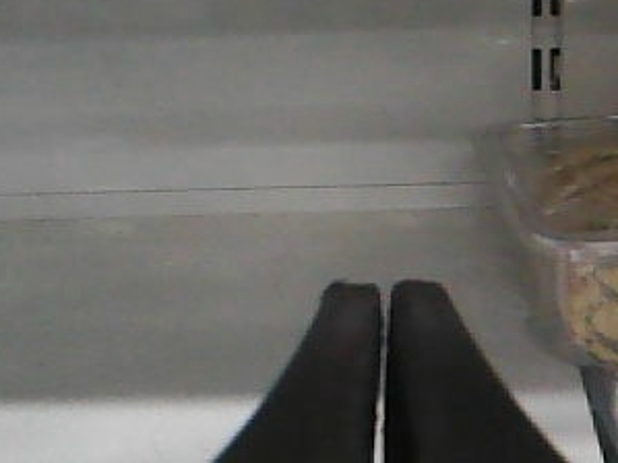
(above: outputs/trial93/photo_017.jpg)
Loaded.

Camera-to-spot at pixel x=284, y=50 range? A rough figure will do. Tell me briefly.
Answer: Maybe 644 mm.
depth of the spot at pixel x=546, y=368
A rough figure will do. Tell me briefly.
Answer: The camera is 505 mm from the spot at pixel x=546, y=368.
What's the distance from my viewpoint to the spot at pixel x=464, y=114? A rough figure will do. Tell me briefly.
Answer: 648 mm or so.
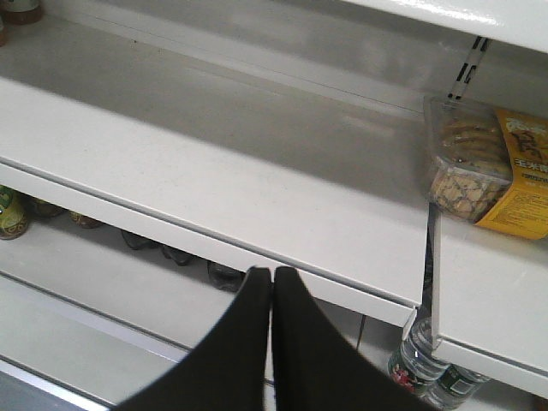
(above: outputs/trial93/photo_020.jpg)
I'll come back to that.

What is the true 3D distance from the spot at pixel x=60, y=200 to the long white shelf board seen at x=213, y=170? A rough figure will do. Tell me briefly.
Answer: 181 mm
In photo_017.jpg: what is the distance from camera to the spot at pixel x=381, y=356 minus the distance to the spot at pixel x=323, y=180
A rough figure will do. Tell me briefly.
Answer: Something like -581 mm.
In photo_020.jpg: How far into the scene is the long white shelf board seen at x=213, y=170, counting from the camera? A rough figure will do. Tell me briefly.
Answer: About 527 mm from the camera.
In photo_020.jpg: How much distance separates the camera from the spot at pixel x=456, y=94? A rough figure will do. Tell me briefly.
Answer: 623 mm.
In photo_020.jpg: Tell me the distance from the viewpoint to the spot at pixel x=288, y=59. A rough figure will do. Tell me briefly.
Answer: 680 mm.
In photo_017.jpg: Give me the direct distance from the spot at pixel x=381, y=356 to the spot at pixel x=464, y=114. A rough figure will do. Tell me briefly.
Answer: It comes to 563 mm.
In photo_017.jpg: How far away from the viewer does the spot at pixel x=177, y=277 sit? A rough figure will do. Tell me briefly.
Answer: The depth is 626 mm.
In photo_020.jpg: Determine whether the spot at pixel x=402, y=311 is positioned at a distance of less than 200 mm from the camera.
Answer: no
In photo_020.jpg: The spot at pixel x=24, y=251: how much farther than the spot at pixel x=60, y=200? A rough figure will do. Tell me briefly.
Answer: My estimate is 241 mm.
